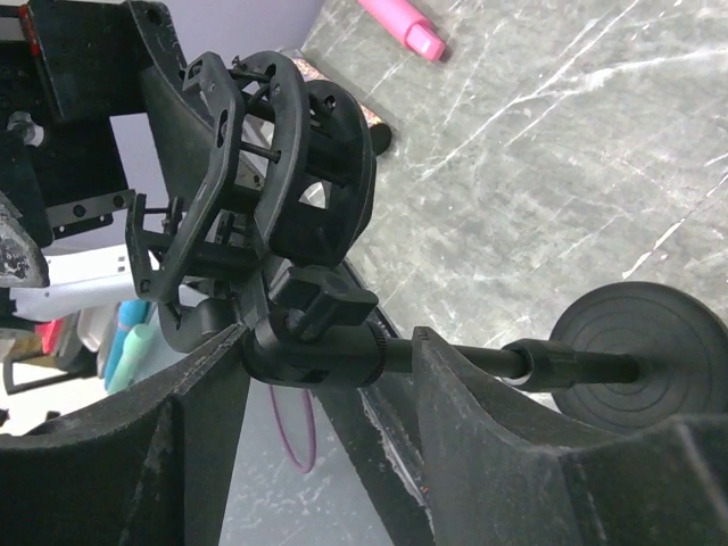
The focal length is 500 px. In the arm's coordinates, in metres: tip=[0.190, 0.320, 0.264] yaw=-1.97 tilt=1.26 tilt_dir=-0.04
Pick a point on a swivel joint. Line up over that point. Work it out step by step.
Swivel joint: at (313, 347)
Going straight down, the gripper lands at: (330, 332)
Error right in the image ≈ 0.005 m, after correcting for the viewing angle (in raw pixels, the point is left of the landing spot)
Error up in the image ≈ -0.005 m
Image right, in the arm's axes = (cos(yaw), sin(yaw)) = (cos(-1.97), sin(-1.97)) = (-0.389, -0.921)
Image up, in the arm's axes = (-sin(yaw), cos(yaw)) = (0.921, -0.389)
Move = error right × image right + error up × image up = 0.005 × (-0.389, -0.921) + (-0.005) × (0.921, -0.389) = (-0.007, -0.003) m
New position = tip + move = (0.190, 0.320) + (-0.007, -0.003) = (0.183, 0.317) m
Length of the move = √((-0.007)² + (-0.003)²) = 0.008 m
Lined up to begin with (within 0.02 m)? 0.008 < 0.02, so yes
